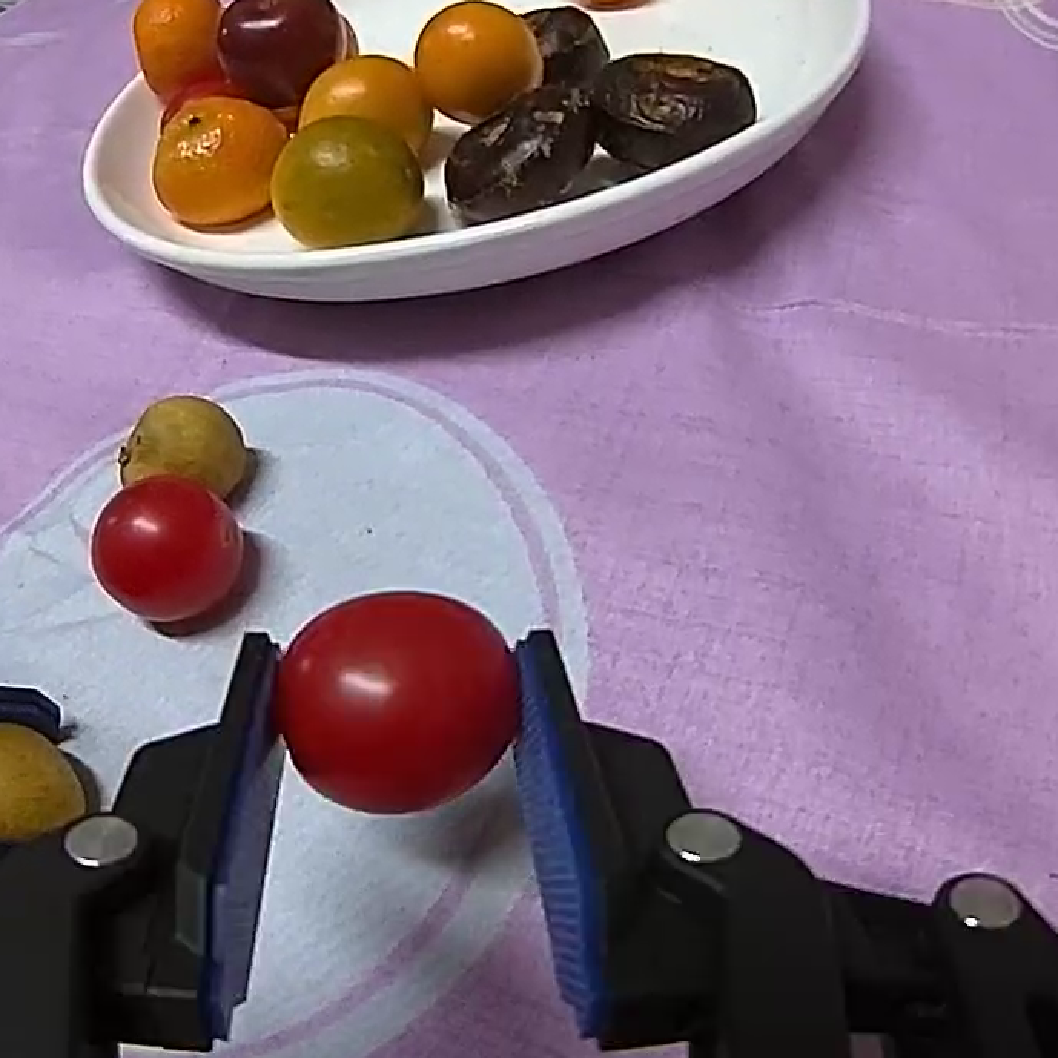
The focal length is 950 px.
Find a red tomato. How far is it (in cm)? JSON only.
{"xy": [396, 697], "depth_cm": 10.6}
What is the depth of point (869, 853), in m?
0.119
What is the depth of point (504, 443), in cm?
19.9
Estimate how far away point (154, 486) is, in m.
0.182
